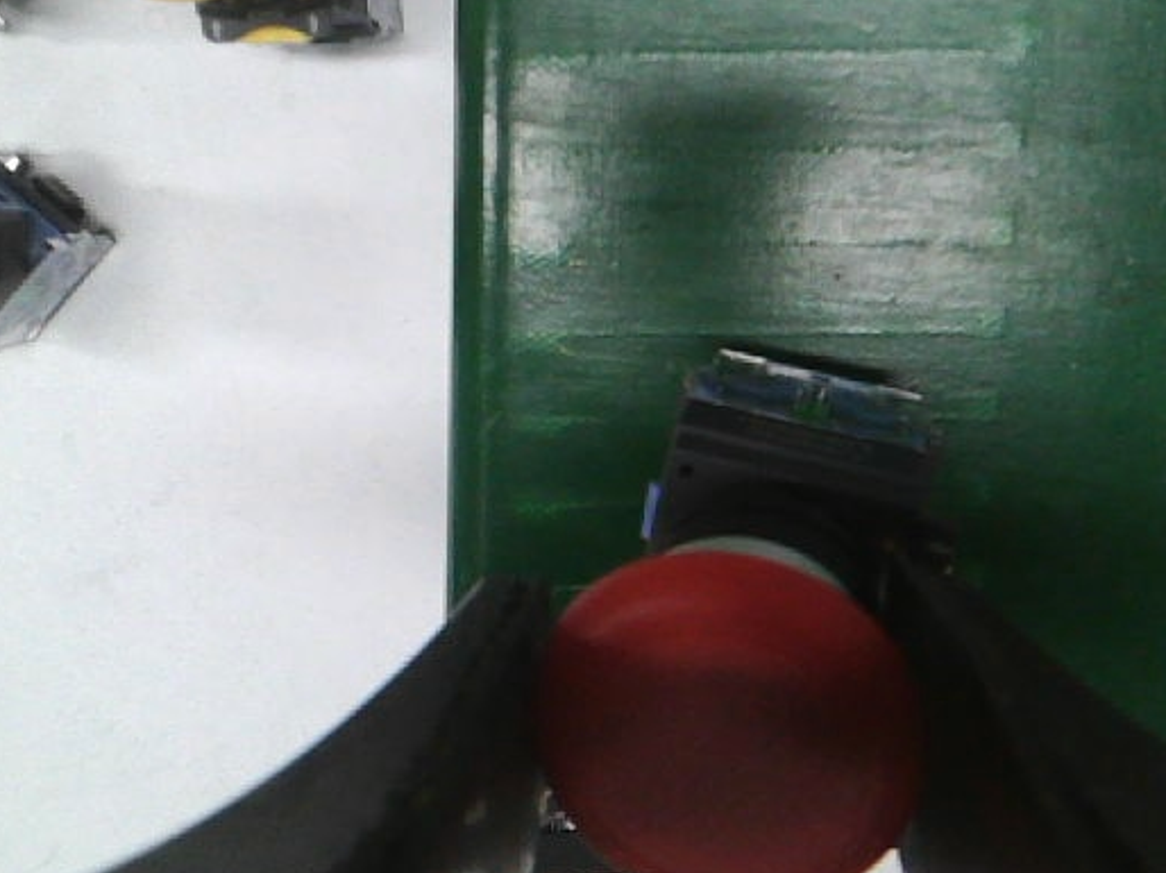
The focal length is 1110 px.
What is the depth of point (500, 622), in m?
0.11
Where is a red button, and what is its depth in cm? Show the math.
Pixel: (729, 708)
Opposite edges: (541, 730), (919, 730)
Apparent size = 919 - 541 = 378 px
Real size ≈ 3.7 cm
Distance = focal length * real size / apparent size = 1110 * 3.7 / 378 = 10.9 cm
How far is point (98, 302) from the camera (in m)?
0.25
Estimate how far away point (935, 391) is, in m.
0.18
